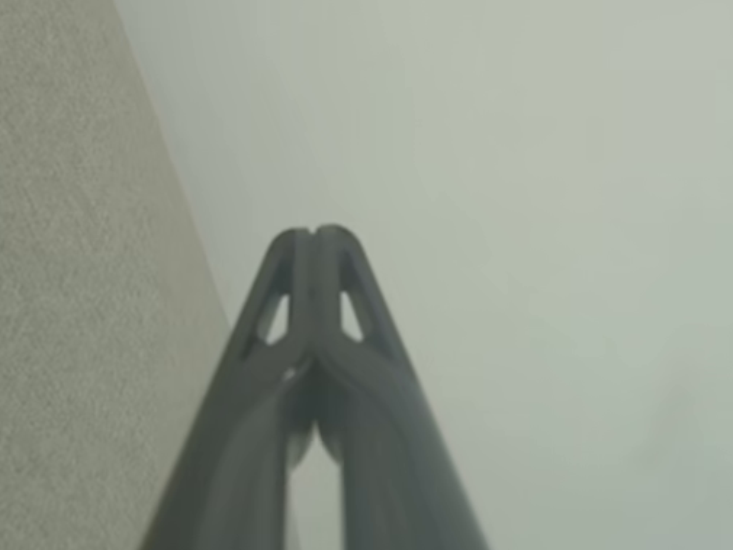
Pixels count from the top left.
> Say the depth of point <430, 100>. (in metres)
I'd estimate 0.641 metres.
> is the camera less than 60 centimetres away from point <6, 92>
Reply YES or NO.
YES
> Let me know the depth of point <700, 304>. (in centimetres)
About 80.8 centimetres.
